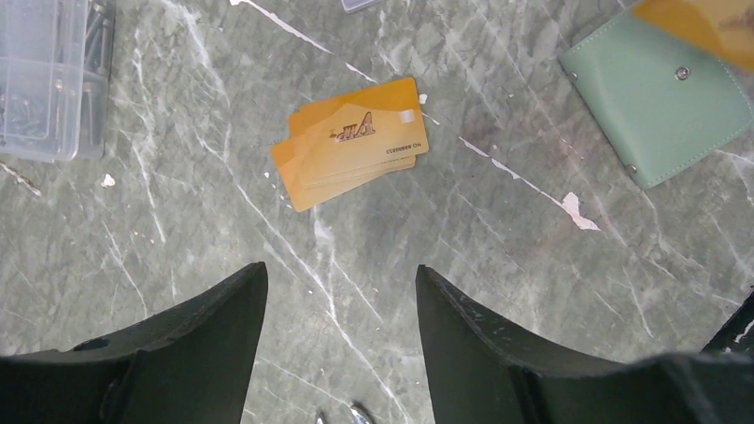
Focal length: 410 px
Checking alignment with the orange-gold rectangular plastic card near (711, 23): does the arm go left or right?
Right
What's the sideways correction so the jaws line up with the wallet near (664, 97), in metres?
Right by 0.198 metres
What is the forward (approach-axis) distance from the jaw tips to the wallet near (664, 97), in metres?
0.142 metres
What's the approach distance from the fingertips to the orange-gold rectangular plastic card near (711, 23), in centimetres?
13.2 centimetres
